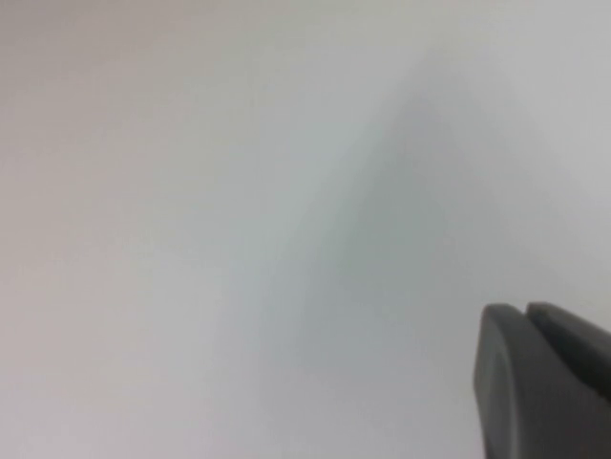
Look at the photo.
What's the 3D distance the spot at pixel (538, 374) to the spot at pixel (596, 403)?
9mm
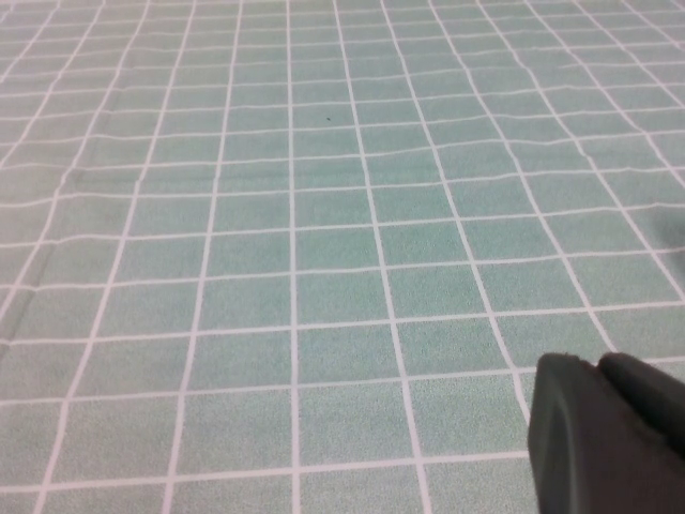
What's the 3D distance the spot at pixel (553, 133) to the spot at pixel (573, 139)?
14mm
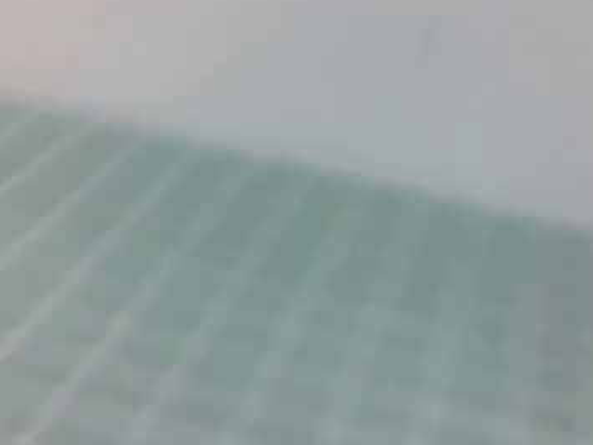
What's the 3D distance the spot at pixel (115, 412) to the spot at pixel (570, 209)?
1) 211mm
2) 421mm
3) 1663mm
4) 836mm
2) 421mm
